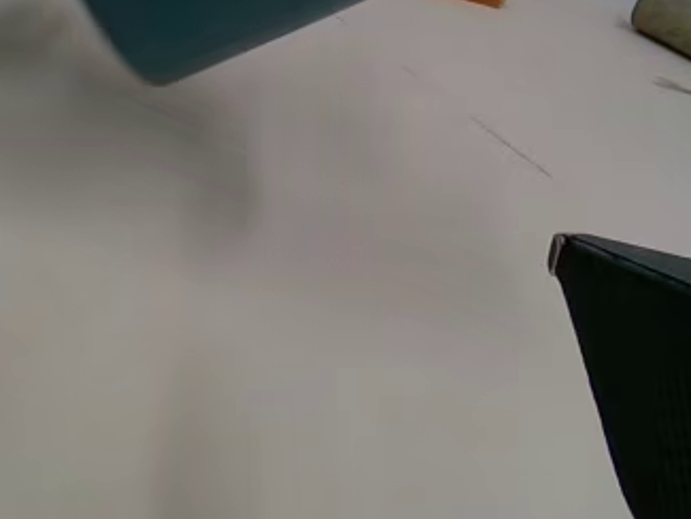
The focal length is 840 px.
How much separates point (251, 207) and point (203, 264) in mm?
44

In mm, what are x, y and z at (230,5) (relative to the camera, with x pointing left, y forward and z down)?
(32, 232, -72)

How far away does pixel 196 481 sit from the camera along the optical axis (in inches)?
8.00

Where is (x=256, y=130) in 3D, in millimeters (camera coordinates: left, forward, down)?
(39, 360, -56)

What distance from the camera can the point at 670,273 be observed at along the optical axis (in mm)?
86

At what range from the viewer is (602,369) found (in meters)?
0.097

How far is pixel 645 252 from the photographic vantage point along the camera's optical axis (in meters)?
0.095

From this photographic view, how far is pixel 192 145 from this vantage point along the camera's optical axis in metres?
0.332

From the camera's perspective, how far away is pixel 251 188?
32.1cm

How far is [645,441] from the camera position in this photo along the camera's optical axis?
0.087 metres

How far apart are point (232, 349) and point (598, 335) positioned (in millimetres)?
161

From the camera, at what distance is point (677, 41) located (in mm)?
733

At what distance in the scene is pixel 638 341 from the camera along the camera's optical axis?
89mm

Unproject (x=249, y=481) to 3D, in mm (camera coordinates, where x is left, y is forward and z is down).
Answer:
(24, 209, 54)
